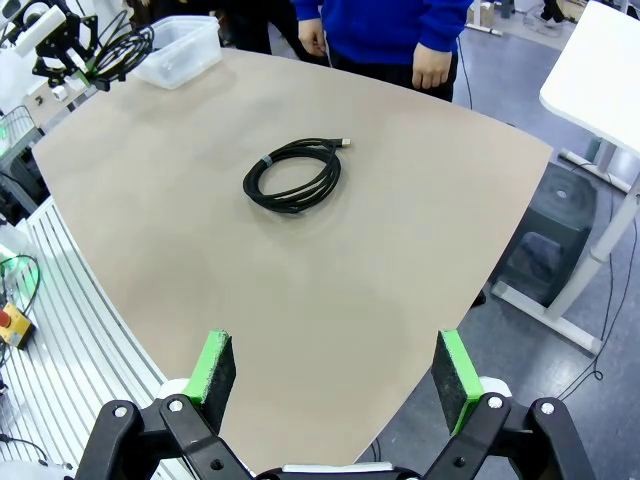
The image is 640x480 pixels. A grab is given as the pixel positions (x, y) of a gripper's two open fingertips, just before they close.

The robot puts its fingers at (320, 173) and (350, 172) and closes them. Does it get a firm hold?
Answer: Yes

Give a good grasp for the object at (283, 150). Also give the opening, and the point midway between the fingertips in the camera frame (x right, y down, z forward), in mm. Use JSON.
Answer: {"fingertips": [[241, 177], [273, 174]], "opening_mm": 51, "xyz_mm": [-96, -107, 527]}

